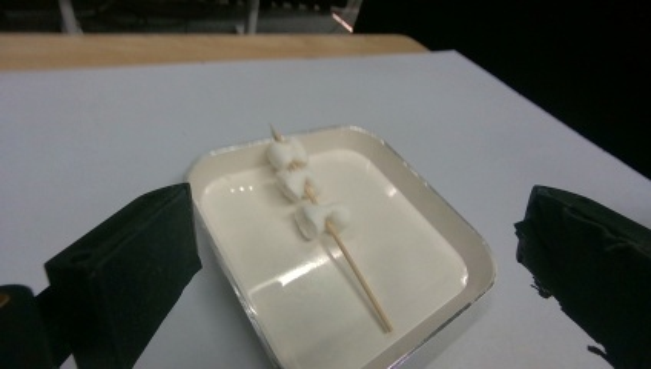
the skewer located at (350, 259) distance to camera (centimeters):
19
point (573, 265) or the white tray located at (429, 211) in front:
point (573, 265)
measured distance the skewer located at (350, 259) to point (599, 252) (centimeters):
14
